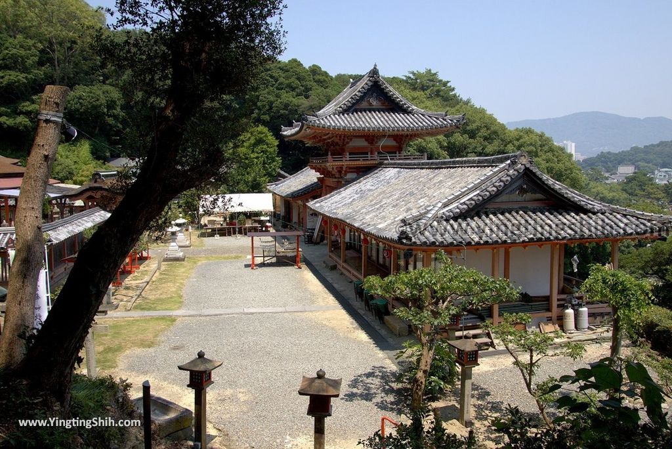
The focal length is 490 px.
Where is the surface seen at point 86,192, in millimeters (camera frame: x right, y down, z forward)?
(-9854, -1285, 19578)

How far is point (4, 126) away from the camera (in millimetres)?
40000

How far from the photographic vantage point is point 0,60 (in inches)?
1617

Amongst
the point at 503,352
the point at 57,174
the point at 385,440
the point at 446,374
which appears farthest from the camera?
the point at 57,174

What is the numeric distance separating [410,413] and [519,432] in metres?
2.88

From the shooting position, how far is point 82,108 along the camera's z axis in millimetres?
42625

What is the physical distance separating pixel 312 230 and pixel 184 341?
59.4ft

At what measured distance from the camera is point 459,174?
1612 cm

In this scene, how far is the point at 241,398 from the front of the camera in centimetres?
976

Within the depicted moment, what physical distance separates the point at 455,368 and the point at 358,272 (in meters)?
9.01

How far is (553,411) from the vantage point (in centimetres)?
920

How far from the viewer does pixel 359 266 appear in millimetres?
19781

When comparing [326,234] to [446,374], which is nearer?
[446,374]

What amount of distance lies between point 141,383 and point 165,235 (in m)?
5.20

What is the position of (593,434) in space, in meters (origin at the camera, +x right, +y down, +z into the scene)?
(1.51, 1.23, 2.90)

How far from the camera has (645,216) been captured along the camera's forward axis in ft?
44.1

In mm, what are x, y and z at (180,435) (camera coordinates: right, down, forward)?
(-2434, 3294, 7727)

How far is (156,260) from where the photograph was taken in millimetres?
24344

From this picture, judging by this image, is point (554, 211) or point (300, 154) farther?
point (300, 154)

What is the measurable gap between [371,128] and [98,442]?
733 inches

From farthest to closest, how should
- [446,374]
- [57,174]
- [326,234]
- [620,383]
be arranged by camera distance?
[57,174] → [326,234] → [446,374] → [620,383]

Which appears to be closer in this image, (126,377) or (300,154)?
(126,377)

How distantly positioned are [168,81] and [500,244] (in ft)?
27.9
